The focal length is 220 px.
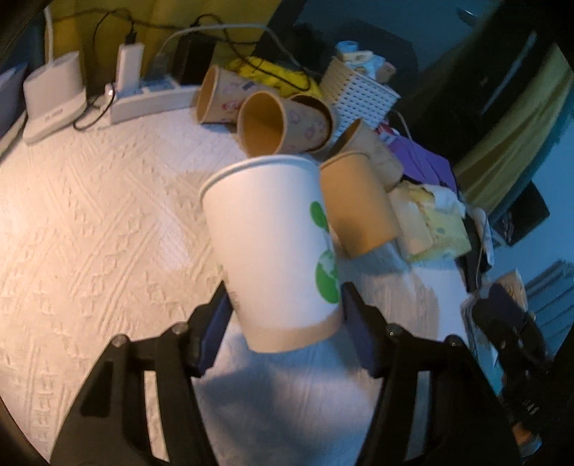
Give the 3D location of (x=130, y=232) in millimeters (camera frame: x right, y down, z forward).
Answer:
(-110, 0, 129)

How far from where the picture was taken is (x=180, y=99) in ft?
0.70

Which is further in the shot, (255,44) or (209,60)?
(255,44)

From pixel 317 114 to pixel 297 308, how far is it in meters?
0.20

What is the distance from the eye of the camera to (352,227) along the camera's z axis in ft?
0.56

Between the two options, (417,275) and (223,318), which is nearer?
(223,318)

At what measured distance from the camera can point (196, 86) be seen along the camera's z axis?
218mm

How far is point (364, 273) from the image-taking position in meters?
0.19

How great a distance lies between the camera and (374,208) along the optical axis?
0.16 meters

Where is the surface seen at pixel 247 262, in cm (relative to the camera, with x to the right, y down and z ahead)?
(-1.5, 1.2, 8.7)

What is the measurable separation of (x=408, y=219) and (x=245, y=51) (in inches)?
12.77

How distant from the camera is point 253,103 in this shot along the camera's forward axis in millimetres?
198

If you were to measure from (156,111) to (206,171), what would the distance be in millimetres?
123

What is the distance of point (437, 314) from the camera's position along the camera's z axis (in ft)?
0.67

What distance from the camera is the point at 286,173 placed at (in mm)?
91

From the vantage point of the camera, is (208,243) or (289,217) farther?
(208,243)

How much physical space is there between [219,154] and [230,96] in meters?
0.06

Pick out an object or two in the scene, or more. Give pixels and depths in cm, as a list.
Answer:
- power strip (143,100): 17.9 cm
